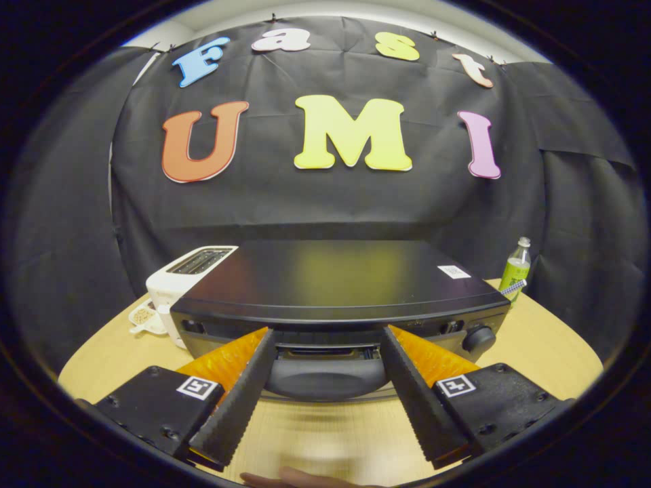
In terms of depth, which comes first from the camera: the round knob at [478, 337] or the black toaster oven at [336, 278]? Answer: the round knob
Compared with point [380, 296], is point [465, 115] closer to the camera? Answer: no
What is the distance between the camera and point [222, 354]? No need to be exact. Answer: 99 millimetres
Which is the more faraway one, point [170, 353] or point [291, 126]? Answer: point [291, 126]
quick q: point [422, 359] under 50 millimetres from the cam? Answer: no
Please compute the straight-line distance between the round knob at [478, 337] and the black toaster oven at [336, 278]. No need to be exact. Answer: 159 millimetres
